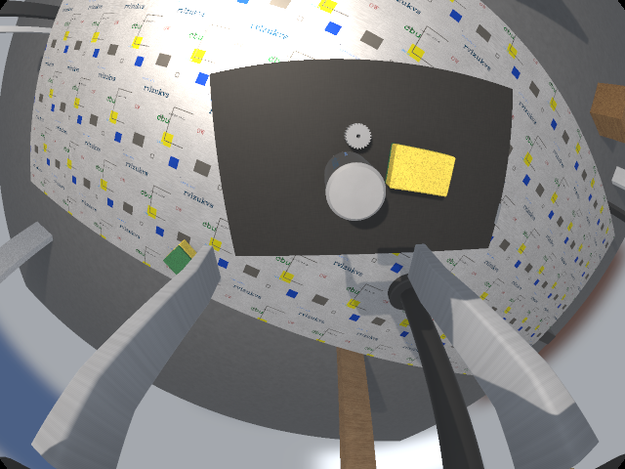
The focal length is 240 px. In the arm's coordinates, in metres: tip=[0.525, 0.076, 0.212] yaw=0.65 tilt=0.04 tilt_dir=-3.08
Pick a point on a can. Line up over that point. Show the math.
Can: pixel (354, 187)
Where the gripper would land: (319, 158)
Error right in the picture: about 0.042 m
Error up in the picture: about -0.016 m
Picture right, in the arm's axes = (cos(yaw), sin(yaw)) = (cos(0.65), sin(0.65)) = (0.796, 0.605)
Picture up, in the arm's axes = (-sin(yaw), cos(yaw)) = (-0.605, 0.796)
Move = error right * picture right + error up * picture up = 0.042 * (0.796, 0.605) + (-0.016) * (-0.605, 0.796) = (0.043, 0.013) m
Target = tip + move = (0.525, 0.076) + (0.043, 0.013) = (0.568, 0.089) m
Length of the move = sqrt(0.043^2 + 0.013^2) = 0.045 m
Lined up to begin with (within 0.02 m)? 0.045 >= 0.02, so no
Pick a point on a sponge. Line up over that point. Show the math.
Sponge: pixel (419, 170)
Where the gripper would land: (319, 158)
Error right in the picture: about 0.156 m
Error up in the picture: about -0.005 m
Picture right, in the arm's axes = (cos(yaw), sin(yaw)) = (cos(0.65), sin(0.65)) = (0.796, 0.605)
Picture up, in the arm's axes = (-sin(yaw), cos(yaw)) = (-0.605, 0.796)
Move = error right * picture right + error up * picture up = 0.156 * (0.796, 0.605) + (-0.005) * (-0.605, 0.796) = (0.127, 0.090) m
Target = tip + move = (0.525, 0.076) + (0.127, 0.090) = (0.652, 0.166) m
Length of the move = sqrt(0.127^2 + 0.090^2) = 0.156 m
Lined up to begin with (within 0.02 m)? 0.156 >= 0.02, so no
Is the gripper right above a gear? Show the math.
Gear: pixel (361, 136)
Where the gripper would land: (319, 158)
Error right in the picture: about 0.064 m
Error up in the picture: about 0.039 m
Picture right, in the arm's axes = (cos(yaw), sin(yaw)) = (cos(0.65), sin(0.65)) = (0.796, 0.605)
Picture up, in the arm's axes = (-sin(yaw), cos(yaw)) = (-0.605, 0.796)
Move = error right * picture right + error up * picture up = 0.064 * (0.796, 0.605) + 0.039 * (-0.605, 0.796) = (0.027, 0.070) m
Target = tip + move = (0.525, 0.076) + (0.027, 0.070) = (0.552, 0.146) m
Length of the move = sqrt(0.027^2 + 0.070^2) = 0.075 m
Lined up (within 0.02 m)? 0.075 >= 0.02, so no
